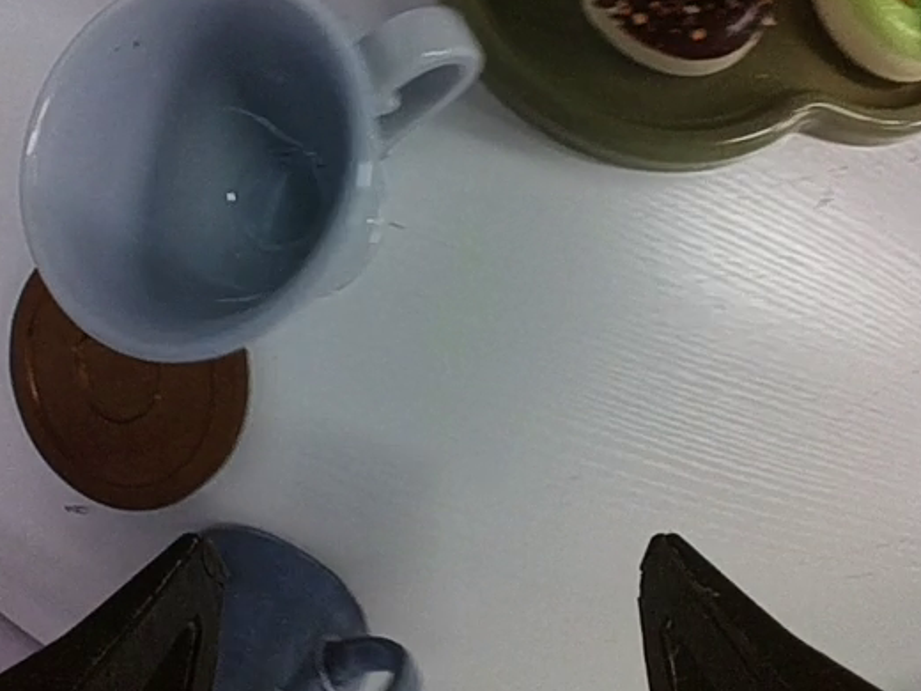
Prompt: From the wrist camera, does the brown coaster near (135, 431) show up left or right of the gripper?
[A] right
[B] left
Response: B

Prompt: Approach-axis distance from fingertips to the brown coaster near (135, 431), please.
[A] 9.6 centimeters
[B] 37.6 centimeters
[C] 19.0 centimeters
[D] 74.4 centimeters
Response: A

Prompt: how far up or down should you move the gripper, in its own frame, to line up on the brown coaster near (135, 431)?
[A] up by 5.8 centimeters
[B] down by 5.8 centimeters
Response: B

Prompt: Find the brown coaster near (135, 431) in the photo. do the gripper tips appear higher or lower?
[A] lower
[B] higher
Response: A

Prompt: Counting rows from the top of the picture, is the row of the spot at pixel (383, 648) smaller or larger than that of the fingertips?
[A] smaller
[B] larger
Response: B

